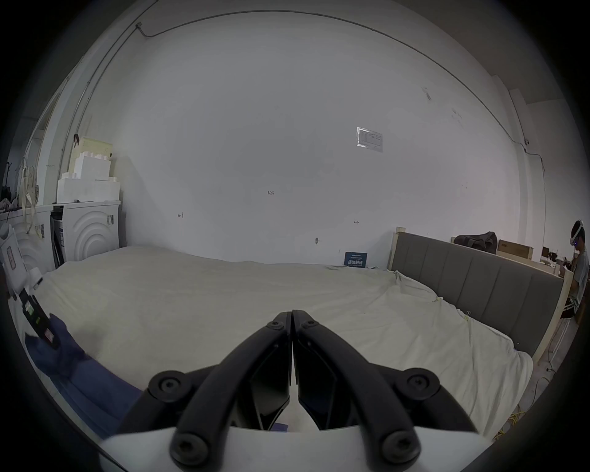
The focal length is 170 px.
Which is farther from the spot the photo was taken from, the surface at (x=344, y=218) or the surface at (x=398, y=303)?
It would be the surface at (x=344, y=218).
What depth does the camera see the surface at (x=174, y=324) at? Roughly is fine.
That's 391 millimeters.
Work out how far the surface at (x=238, y=274) is from the camera's viewpoint. Roughly is fine.
Around 856 millimeters.
So how far away from us is the surface at (x=404, y=155) in this picture? Roughly is fine.
I'd estimate 1139 millimeters.
Which is nearer to us in this shot, the surface at (x=360, y=176) or the surface at (x=407, y=266)?
Looks like the surface at (x=407, y=266).
Please determine how far apart the surface at (x=398, y=303) and the surface at (x=344, y=218) are. Roughly is fine.
Around 683 millimeters, point to point.
